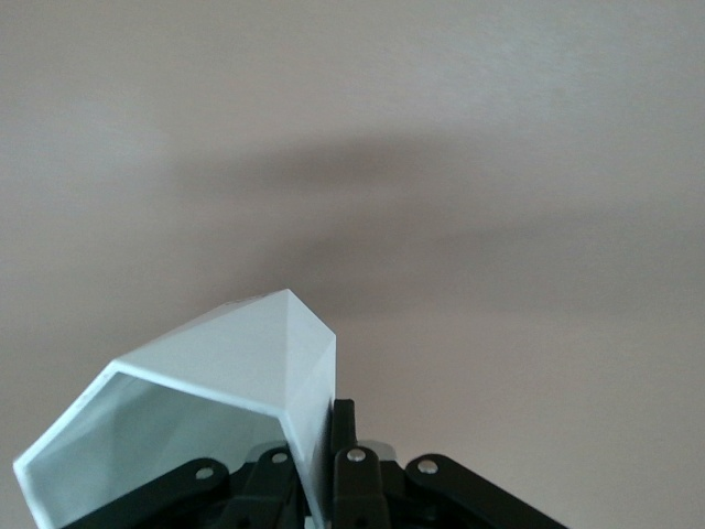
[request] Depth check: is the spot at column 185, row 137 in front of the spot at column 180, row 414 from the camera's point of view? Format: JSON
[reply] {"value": false}
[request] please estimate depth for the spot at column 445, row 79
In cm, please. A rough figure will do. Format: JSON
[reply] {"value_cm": 28}
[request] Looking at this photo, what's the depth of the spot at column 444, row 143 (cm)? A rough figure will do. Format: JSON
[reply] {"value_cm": 29}
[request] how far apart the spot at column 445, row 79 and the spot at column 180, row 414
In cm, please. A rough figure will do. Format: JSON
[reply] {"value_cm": 25}
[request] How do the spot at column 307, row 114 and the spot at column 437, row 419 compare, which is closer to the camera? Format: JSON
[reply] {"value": "spot at column 307, row 114"}
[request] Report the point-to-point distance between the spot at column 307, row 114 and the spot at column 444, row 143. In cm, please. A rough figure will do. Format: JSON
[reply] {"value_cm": 10}
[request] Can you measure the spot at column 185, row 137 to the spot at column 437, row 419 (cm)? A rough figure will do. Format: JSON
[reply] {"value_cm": 30}
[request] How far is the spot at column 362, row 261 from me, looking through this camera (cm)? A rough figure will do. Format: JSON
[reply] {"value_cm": 33}
